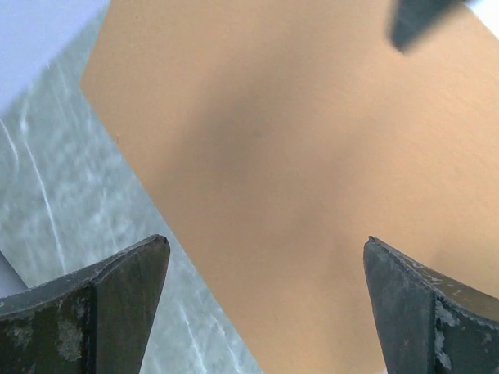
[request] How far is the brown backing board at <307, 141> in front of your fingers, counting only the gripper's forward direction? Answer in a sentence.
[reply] For the fingertips to be even with the brown backing board at <307, 141>, the arm must advance 111 mm.
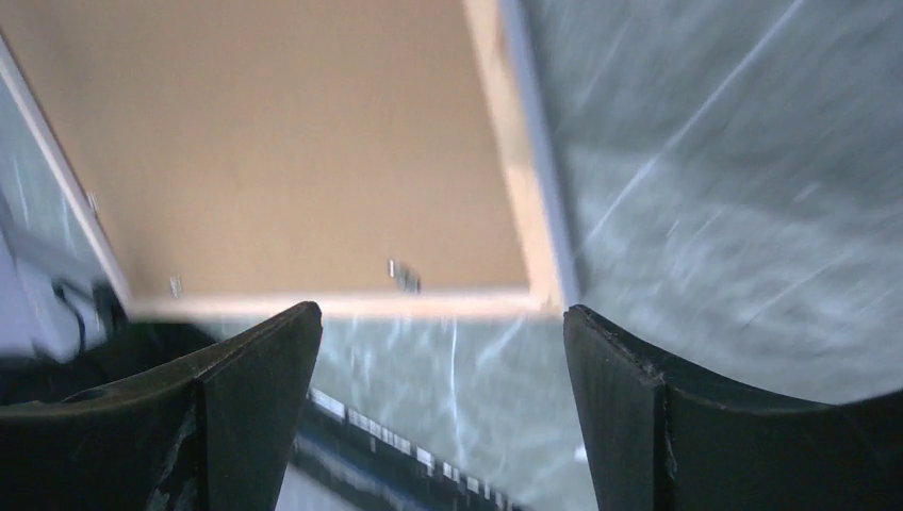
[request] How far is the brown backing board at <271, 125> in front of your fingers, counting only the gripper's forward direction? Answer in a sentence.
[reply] For the fingertips to be even with the brown backing board at <271, 125>, the arm must advance 159 mm.
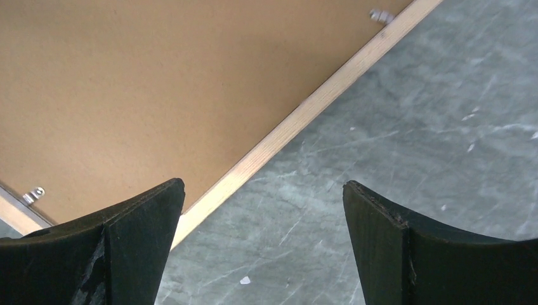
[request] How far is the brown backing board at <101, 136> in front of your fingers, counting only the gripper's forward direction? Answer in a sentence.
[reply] For the fingertips to be even with the brown backing board at <101, 136>, the arm must advance 70 mm.
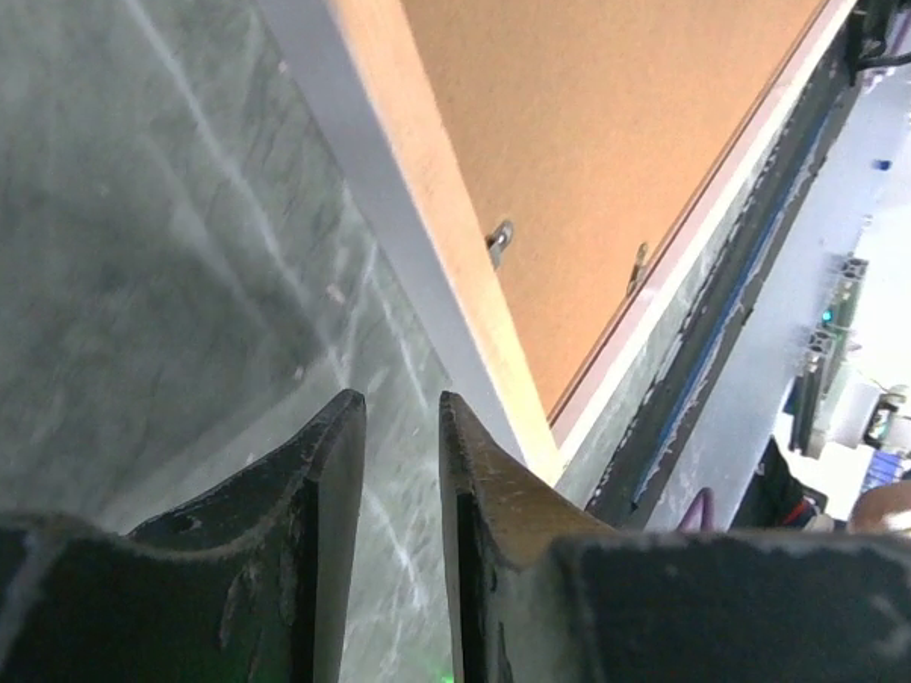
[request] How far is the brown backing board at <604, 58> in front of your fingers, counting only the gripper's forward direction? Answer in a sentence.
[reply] For the fingertips to be even with the brown backing board at <604, 58>, the arm must advance 108 mm.
